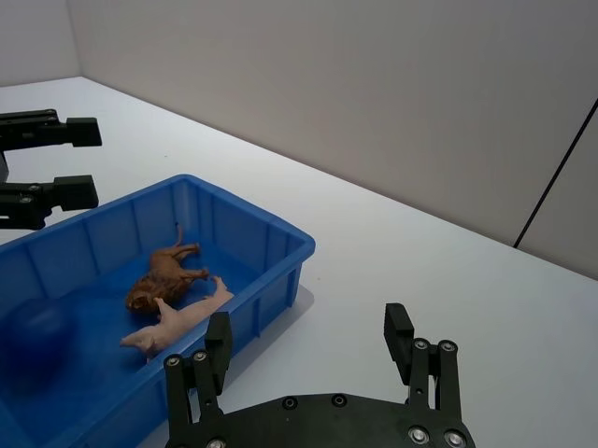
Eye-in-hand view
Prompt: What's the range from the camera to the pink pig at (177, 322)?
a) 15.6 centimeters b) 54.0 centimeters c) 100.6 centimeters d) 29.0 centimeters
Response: d

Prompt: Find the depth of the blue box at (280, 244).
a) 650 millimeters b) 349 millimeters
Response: b

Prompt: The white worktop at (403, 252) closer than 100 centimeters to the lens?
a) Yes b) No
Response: a

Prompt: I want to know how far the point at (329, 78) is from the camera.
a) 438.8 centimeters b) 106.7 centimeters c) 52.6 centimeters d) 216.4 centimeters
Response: c

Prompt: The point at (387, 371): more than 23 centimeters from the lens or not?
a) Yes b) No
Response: a

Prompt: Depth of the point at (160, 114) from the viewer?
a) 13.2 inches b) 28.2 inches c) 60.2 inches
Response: b

